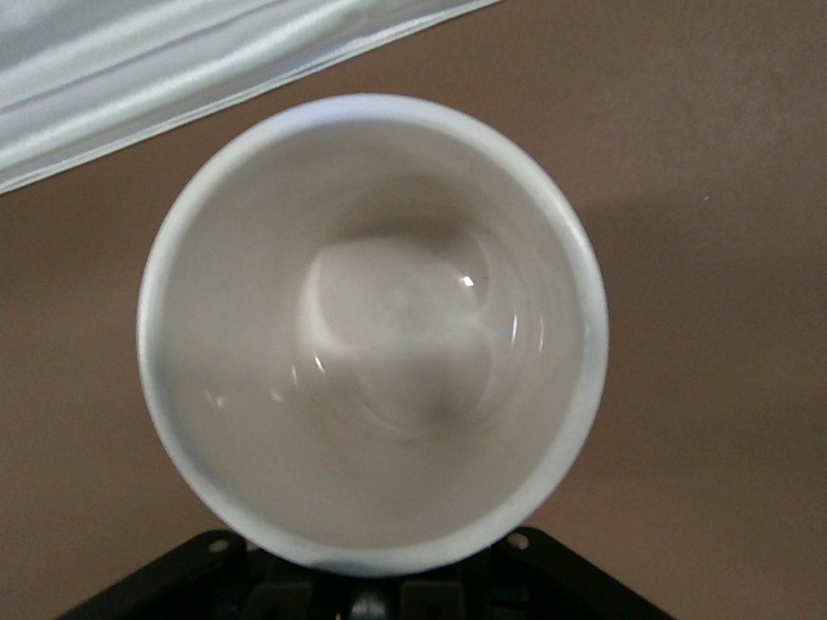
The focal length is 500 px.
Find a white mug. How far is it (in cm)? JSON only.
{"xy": [375, 326], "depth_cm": 19.2}
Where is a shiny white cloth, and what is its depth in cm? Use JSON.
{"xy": [101, 74], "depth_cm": 24.8}
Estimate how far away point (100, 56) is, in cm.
24.7
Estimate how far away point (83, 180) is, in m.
0.27
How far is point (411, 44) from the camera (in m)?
0.24
